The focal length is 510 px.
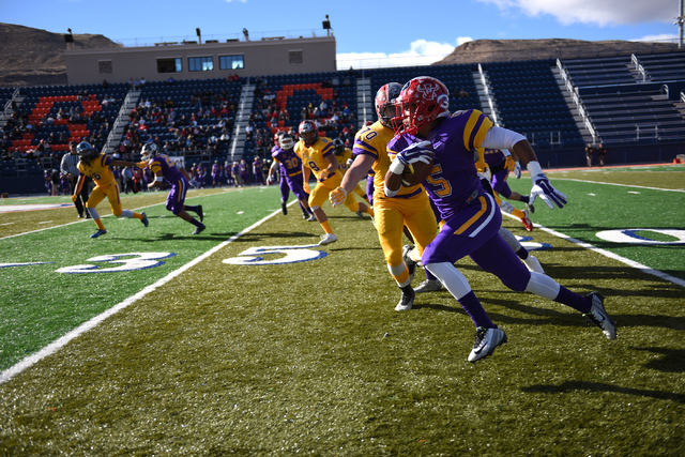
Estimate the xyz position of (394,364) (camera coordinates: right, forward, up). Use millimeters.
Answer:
(314, 3109, -823)

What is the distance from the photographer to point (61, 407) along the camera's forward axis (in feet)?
8.93

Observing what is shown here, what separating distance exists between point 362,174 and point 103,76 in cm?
4903

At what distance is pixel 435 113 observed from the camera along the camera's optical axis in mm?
3279

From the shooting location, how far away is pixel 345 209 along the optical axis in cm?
1348

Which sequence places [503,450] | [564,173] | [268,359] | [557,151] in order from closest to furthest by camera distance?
1. [503,450]
2. [268,359]
3. [564,173]
4. [557,151]

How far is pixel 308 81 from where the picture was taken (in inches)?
1640

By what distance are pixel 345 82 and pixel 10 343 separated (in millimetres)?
39014

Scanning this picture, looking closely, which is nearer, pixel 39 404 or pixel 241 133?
pixel 39 404

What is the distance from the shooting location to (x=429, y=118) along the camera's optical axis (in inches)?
129

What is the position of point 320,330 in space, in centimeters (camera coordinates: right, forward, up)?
(-16, 380, -75)

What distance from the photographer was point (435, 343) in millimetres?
3434

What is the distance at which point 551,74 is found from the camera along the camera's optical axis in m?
40.3

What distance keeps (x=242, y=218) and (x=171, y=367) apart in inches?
360

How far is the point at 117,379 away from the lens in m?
3.07

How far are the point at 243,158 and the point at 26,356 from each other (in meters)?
31.5

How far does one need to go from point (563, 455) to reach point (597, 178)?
771 inches

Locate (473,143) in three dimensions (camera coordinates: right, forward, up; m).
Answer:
(0.81, 3.16, 0.52)

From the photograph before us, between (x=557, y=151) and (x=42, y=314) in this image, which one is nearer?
(x=42, y=314)

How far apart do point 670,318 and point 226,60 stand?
45947 mm

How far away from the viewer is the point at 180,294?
5.07 metres

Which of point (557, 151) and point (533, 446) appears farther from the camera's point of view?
point (557, 151)

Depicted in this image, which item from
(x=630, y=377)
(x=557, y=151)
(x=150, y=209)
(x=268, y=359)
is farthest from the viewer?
(x=557, y=151)
